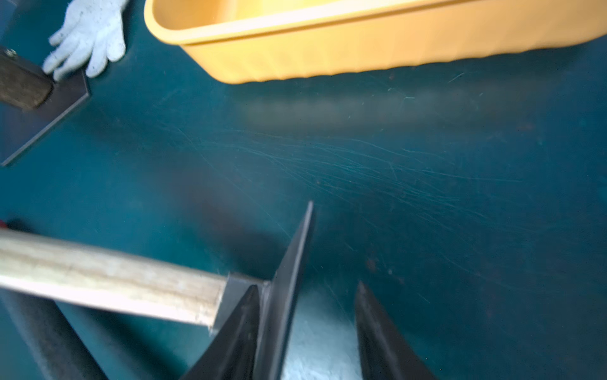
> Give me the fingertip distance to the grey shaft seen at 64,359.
18.9 cm
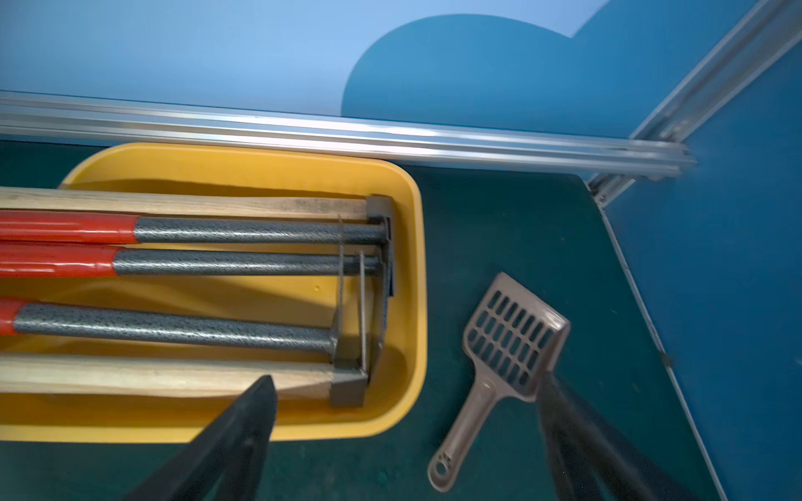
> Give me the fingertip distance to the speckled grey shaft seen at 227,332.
21.5 cm
